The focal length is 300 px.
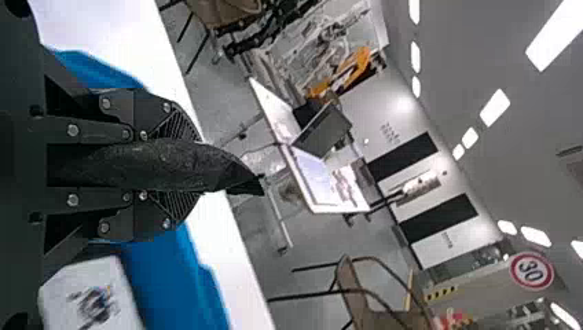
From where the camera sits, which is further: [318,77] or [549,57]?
[318,77]

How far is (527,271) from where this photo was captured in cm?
374.6

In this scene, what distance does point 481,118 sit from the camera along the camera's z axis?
516.7cm

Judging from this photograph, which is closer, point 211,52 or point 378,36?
point 211,52

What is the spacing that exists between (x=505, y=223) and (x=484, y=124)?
3852 mm

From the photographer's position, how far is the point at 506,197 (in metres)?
6.330

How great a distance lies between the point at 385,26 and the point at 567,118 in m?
5.474

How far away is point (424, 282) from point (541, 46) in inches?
287.34

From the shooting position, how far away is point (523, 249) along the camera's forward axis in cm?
746.5

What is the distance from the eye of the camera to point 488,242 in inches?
336.97

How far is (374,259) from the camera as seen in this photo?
6.635ft

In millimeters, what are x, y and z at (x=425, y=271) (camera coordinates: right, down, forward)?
(3933, 3288, 9033)

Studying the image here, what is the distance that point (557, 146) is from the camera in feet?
11.551

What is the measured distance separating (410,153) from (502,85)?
4.948 m

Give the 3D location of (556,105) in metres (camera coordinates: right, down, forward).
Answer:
(2.744, -0.618, 3.127)

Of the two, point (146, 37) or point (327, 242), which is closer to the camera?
point (146, 37)

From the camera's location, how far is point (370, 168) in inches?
359.21
